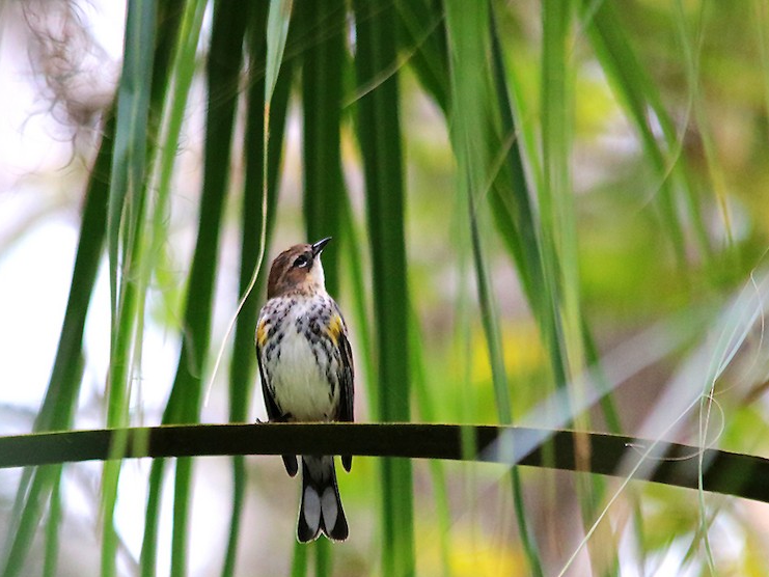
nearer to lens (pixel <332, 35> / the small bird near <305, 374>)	Pixel <332, 35>.
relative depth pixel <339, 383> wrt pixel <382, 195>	0.324 meters.
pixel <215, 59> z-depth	0.447 meters.
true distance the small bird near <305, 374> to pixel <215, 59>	0.323 meters.
